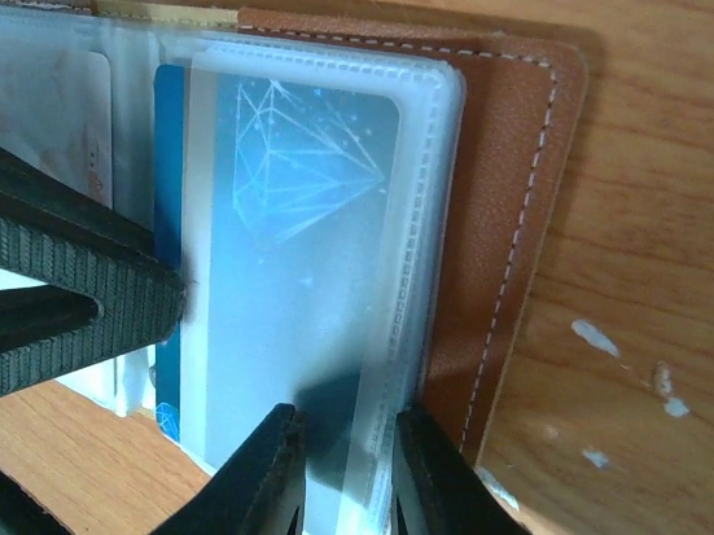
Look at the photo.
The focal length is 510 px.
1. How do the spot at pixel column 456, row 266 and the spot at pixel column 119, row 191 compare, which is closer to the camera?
the spot at pixel column 456, row 266
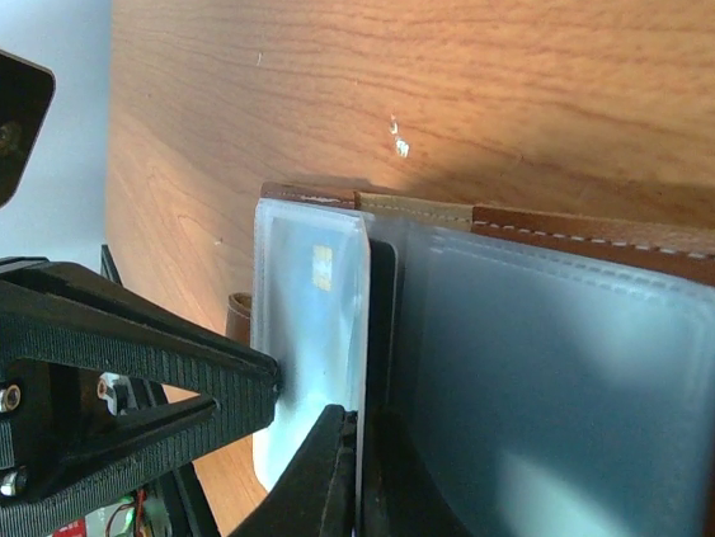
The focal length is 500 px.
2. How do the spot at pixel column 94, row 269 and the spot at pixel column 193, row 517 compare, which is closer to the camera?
the spot at pixel column 193, row 517
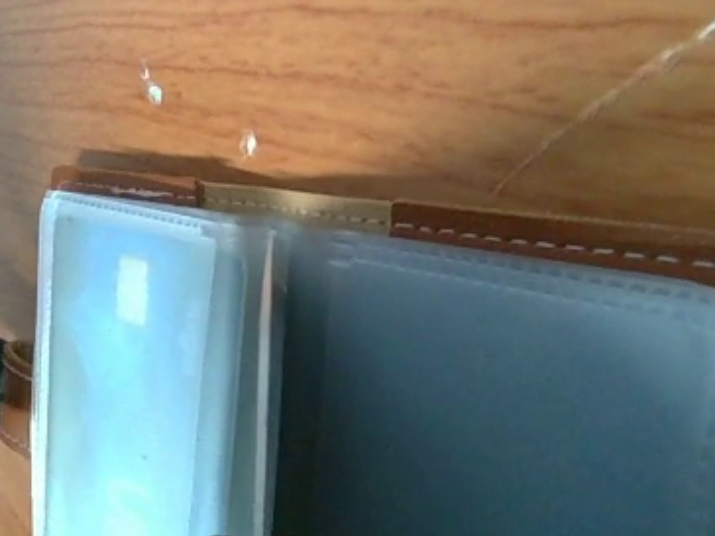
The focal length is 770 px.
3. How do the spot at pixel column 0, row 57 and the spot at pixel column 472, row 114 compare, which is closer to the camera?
the spot at pixel column 472, row 114
